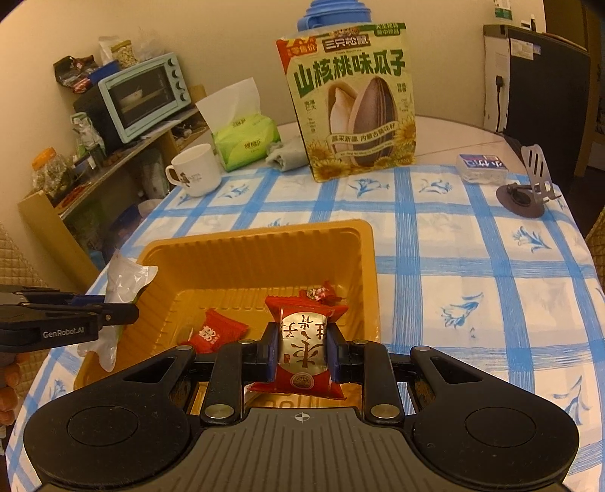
the surface at [502, 331] distance from viewpoint	21.9 centimetres
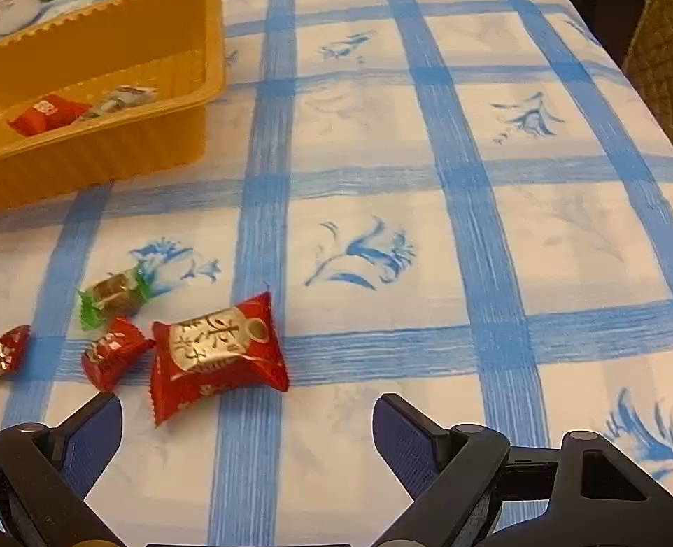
the surface at [492, 354] distance from viewpoint	23.4 centimetres
